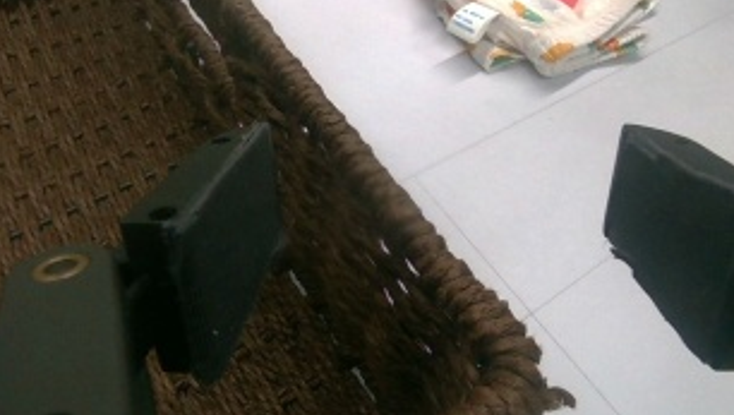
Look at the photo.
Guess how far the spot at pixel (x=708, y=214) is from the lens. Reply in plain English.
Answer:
Approximately 8.0 cm.
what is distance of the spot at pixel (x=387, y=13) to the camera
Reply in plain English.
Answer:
The depth is 34.8 cm.
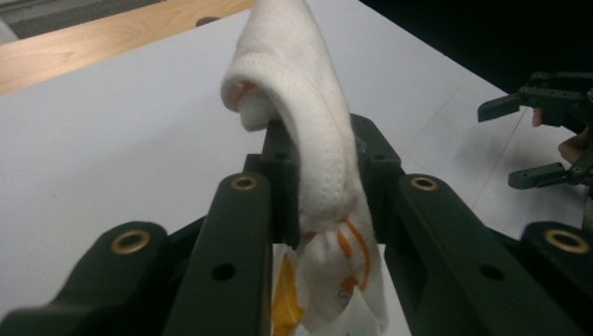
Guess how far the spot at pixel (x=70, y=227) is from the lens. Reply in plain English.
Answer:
Approximately 22.1 cm.
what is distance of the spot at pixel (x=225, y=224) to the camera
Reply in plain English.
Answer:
The depth is 6.5 cm.
